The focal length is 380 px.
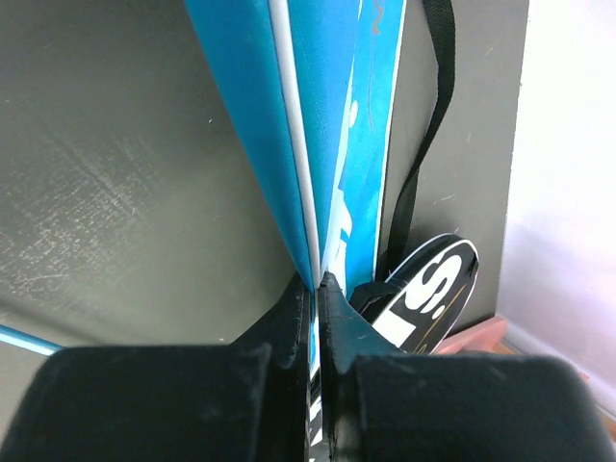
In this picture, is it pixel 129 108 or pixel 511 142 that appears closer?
pixel 129 108

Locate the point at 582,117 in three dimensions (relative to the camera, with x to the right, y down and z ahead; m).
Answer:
(0.308, -0.130, 0.424)

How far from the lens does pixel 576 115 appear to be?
0.427 m

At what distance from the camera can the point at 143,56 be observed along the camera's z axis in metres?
0.183

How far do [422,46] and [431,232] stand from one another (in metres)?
0.223

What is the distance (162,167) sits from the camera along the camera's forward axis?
21.5 cm

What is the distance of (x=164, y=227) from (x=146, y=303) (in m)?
0.058

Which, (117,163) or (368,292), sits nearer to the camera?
(117,163)

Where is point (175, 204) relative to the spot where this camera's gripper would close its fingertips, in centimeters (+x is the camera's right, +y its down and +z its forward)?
(-8.5, -3.6, 8.2)

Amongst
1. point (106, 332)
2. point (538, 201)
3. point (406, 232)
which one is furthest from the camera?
point (538, 201)

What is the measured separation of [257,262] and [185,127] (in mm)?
123

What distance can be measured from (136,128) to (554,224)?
1.926ft

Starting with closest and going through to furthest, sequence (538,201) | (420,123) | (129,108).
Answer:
(129,108)
(420,123)
(538,201)

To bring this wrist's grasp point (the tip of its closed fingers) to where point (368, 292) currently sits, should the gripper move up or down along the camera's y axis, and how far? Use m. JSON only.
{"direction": "down", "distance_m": 0.038}

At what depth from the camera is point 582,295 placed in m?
0.618

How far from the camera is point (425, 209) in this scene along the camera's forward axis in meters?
0.421

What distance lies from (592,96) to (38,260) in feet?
1.695

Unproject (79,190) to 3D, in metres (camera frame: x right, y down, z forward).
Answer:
(-0.121, -0.022, 0.193)

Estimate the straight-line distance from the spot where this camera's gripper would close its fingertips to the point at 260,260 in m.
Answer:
0.156

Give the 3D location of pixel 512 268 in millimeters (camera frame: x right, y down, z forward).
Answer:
(378, 69, 708)

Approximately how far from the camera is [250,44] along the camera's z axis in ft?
0.353

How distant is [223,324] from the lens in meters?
0.308

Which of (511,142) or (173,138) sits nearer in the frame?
(173,138)

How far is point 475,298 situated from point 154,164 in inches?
24.92

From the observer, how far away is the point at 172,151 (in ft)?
0.703

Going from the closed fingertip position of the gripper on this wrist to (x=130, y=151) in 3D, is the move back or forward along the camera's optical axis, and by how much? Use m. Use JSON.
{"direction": "forward", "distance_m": 0.051}

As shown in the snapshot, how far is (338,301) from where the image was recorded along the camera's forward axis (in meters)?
0.109
